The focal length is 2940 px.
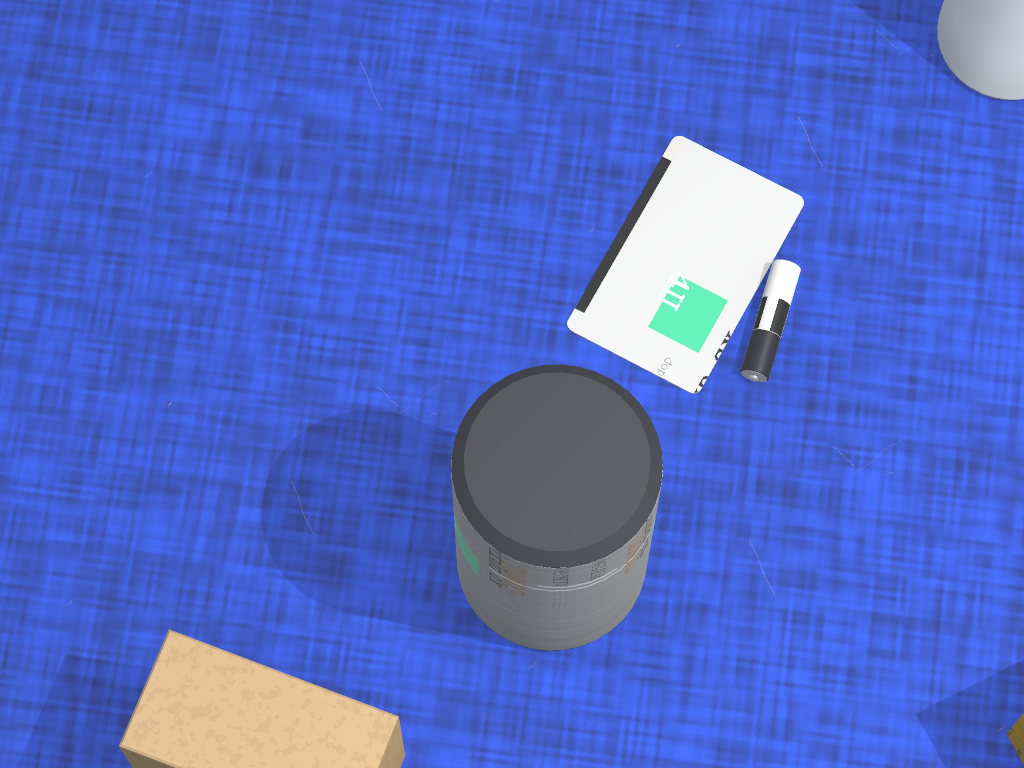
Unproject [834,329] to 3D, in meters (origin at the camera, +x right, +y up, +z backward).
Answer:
(0.116, 0.020, -1.056)

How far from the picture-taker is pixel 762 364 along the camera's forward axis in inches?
40.99

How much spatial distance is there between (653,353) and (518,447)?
149 millimetres

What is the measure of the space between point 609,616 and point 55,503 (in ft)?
0.661

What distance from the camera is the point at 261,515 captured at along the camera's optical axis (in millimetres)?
1034

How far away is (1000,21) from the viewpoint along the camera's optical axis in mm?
1025

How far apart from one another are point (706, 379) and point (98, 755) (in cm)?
25.1

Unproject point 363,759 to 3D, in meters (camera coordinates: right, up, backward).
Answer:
(-0.047, -0.120, -0.939)

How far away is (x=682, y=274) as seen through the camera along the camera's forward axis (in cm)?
106.2

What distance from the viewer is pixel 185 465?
3.412 feet

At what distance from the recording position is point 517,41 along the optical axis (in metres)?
1.091

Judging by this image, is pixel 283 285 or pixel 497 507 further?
pixel 283 285

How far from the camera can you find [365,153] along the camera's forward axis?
42.41 inches

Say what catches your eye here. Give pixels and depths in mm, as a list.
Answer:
- card (685, 264): 1063 mm
- can (554, 505): 909 mm

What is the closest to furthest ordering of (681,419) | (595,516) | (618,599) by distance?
(595,516) → (618,599) → (681,419)

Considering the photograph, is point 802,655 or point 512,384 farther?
point 802,655

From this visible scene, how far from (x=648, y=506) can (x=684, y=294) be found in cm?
16.5

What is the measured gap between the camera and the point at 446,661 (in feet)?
3.340
